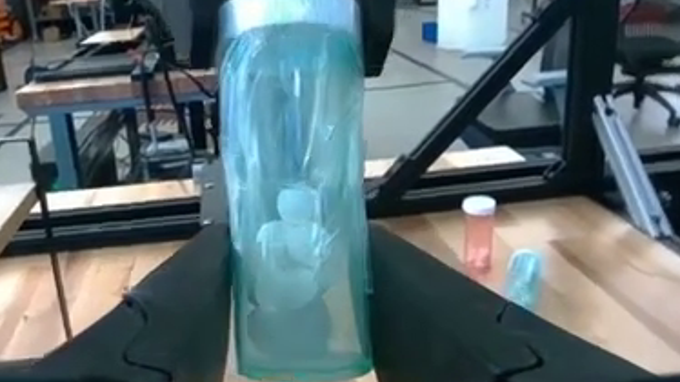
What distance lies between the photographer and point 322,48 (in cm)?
9.9

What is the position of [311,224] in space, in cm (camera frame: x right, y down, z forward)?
(-0.5, 0.5, 9.7)

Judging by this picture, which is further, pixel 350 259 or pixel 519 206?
pixel 519 206

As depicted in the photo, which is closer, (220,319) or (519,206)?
(220,319)

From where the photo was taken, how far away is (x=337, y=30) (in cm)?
10.1

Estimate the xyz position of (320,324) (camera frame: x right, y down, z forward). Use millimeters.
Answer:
(-3, 21, 96)

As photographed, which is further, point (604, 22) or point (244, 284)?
point (604, 22)

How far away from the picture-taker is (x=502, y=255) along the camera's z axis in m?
0.587

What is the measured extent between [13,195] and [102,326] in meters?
0.360

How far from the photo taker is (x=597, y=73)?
0.661 m

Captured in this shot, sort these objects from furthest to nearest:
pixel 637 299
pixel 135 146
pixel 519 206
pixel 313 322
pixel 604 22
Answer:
pixel 135 146 → pixel 519 206 → pixel 604 22 → pixel 637 299 → pixel 313 322

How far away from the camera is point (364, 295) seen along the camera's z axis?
0.331 ft

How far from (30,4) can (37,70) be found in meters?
3.148

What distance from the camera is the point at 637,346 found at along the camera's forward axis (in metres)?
0.461

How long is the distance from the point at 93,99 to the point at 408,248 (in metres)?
1.682

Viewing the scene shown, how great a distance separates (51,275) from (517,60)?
1.726 feet

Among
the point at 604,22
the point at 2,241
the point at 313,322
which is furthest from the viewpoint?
the point at 604,22

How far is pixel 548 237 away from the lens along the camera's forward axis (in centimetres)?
62.2

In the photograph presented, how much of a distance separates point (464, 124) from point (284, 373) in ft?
1.905

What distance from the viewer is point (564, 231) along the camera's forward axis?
2.082 feet

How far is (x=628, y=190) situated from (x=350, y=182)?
0.620 metres

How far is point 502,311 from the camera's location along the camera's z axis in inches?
3.05

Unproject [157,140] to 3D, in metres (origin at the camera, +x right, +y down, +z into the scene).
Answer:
(-0.899, -0.244, 2.798)
